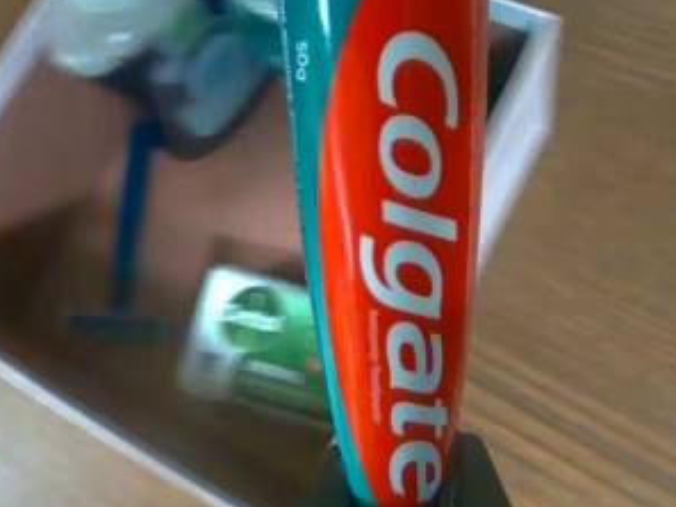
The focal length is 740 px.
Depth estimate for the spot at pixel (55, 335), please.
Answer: About 36.0 cm.
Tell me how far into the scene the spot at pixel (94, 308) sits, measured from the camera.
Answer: About 36.0 cm.
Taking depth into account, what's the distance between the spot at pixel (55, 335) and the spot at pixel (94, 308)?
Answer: About 2.2 cm.
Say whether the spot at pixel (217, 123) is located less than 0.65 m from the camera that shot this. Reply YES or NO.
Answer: YES.
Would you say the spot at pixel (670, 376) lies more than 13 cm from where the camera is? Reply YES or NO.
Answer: YES.
